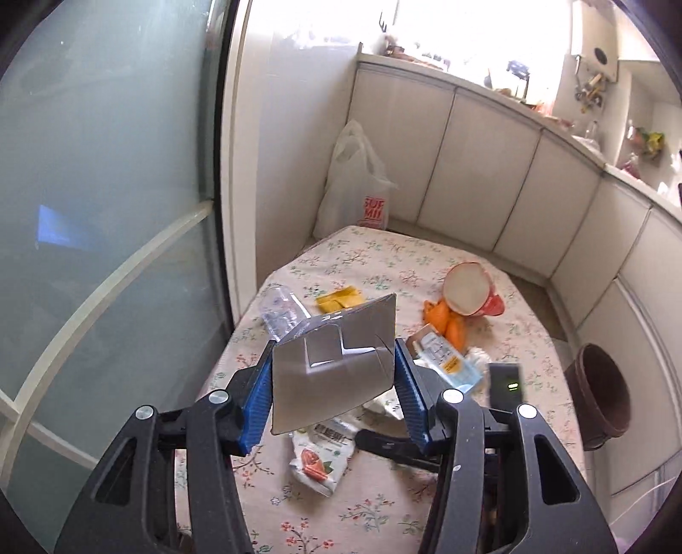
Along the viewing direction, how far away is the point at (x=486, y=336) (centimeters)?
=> It's roughly 41.3 cm from the lens.
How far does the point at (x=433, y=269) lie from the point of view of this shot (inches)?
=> It's about 21.6 in away.
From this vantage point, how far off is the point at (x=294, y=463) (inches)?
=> Looks like 8.3 in.
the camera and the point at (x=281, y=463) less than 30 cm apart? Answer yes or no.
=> Yes
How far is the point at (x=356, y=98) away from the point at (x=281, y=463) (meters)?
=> ~1.133 m
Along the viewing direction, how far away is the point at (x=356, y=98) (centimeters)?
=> It's about 86.4 cm away.
